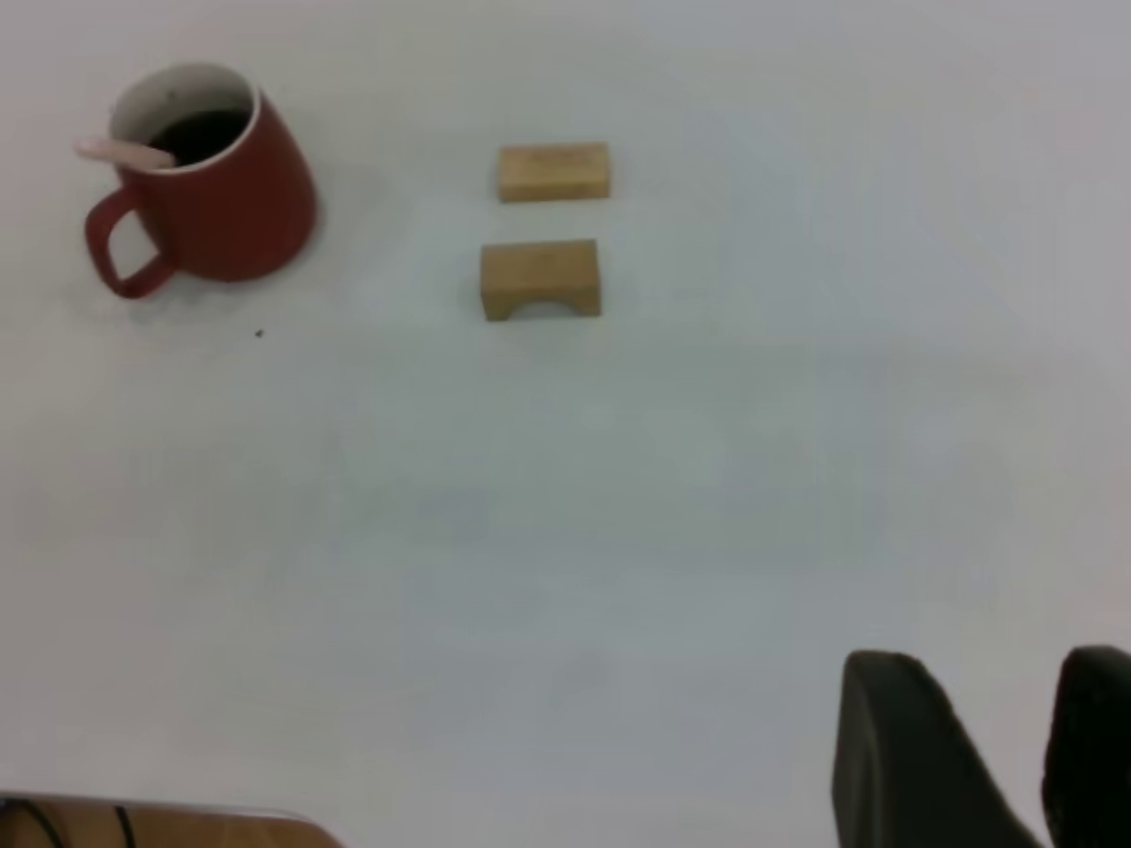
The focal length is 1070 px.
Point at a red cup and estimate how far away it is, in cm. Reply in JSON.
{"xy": [230, 196], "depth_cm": 55.3}
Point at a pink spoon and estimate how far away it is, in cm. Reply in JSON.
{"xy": [126, 156], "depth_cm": 52.9}
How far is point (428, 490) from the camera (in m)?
0.534
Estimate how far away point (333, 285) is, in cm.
59.9
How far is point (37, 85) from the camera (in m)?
0.686
